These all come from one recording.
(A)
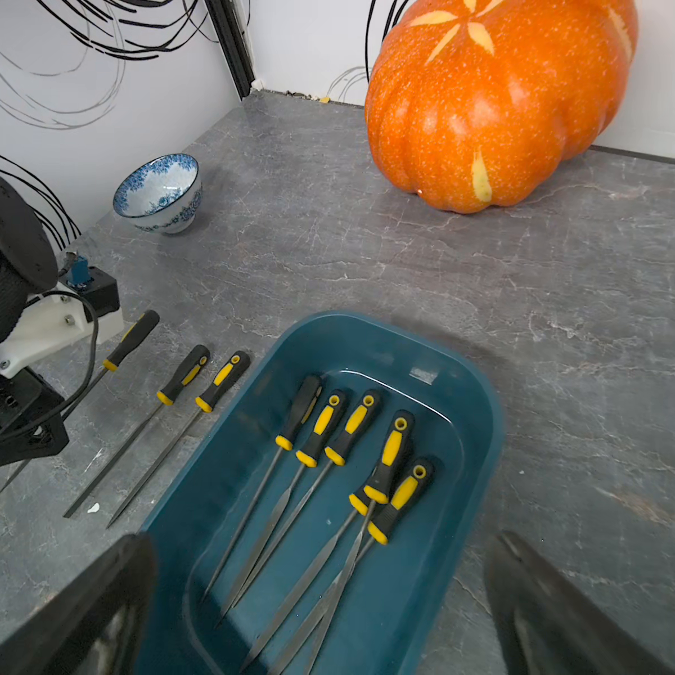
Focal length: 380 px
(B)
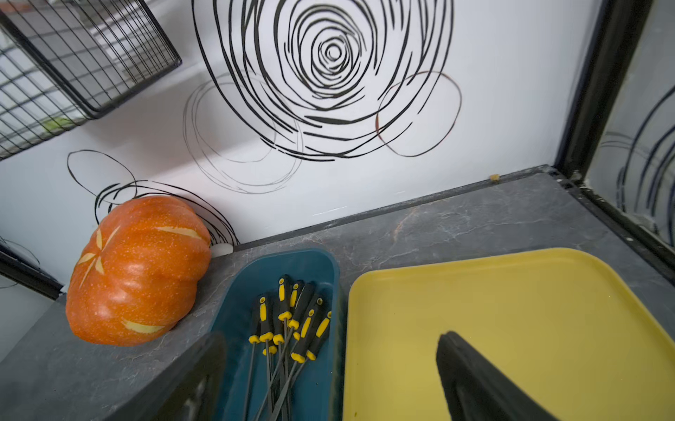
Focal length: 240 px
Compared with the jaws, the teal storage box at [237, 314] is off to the left.
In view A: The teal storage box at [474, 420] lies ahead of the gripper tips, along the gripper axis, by 0.144 m.
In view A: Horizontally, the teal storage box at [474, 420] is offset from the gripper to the right.
